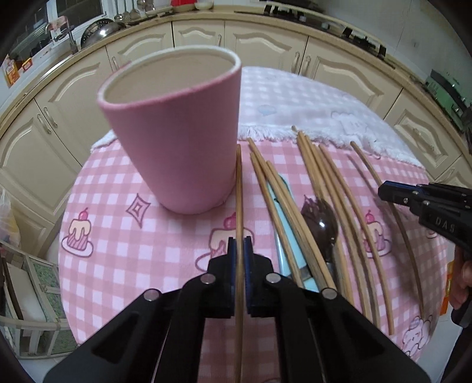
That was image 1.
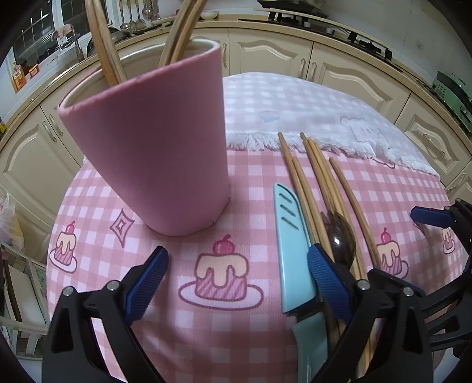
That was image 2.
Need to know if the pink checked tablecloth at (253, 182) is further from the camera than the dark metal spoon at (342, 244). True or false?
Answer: True.
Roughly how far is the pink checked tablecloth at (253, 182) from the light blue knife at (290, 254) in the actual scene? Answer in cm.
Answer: 6.6 cm.
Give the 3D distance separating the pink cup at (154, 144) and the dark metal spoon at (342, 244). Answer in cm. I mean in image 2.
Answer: 12.9 cm.
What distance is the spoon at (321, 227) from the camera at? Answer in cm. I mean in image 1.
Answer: 14.6 cm.
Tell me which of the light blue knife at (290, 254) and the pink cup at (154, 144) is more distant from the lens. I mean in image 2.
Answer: The light blue knife.
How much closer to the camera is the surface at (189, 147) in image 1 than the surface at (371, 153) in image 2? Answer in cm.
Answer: 8.6 cm.
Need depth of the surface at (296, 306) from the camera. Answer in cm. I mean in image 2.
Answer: 9.6 cm.
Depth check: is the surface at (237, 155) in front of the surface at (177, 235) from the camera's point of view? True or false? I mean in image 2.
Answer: False.
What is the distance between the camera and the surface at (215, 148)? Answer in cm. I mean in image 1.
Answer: 9.8 cm.
